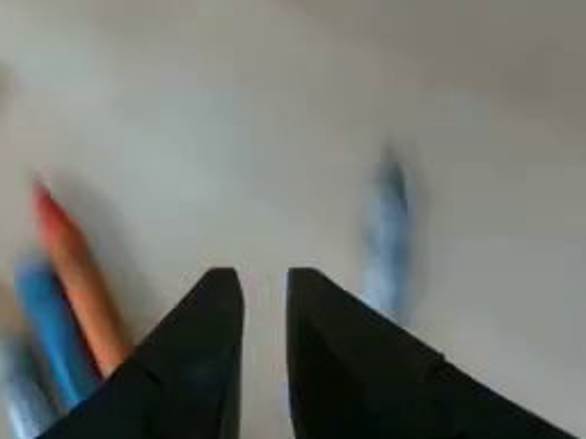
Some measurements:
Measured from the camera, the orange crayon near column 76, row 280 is 16 cm away.
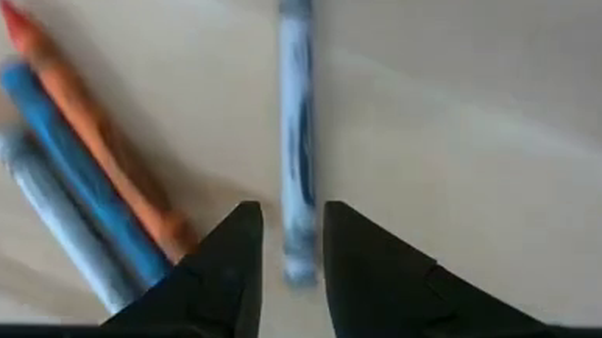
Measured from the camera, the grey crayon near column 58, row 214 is 13 cm away.
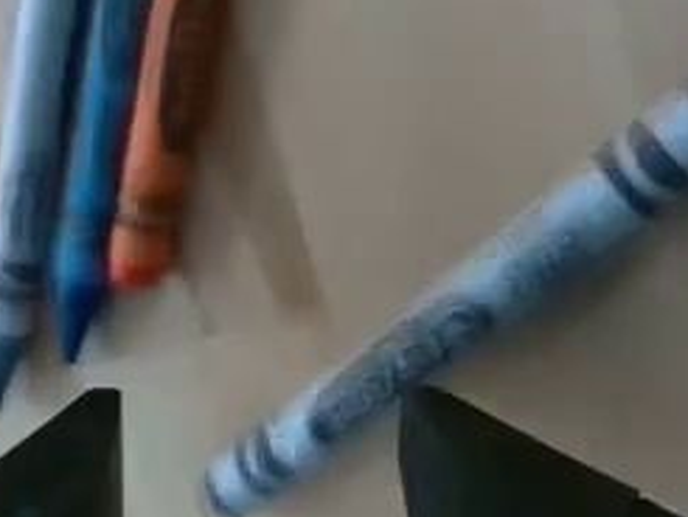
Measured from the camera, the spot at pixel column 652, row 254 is 11 cm away.
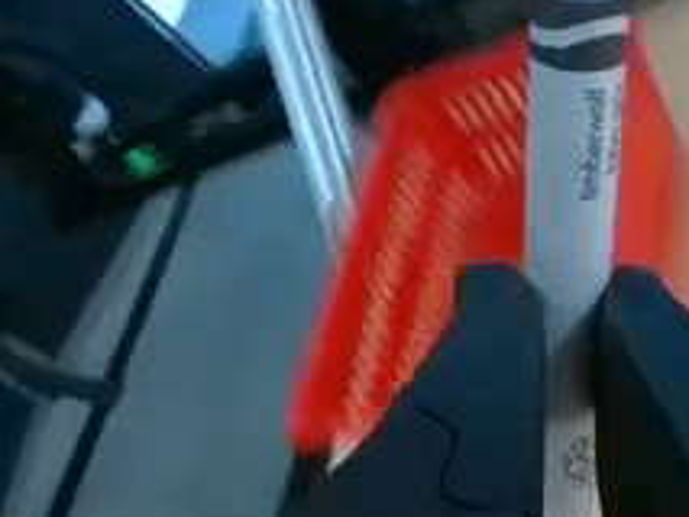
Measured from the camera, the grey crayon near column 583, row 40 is 9 cm away.
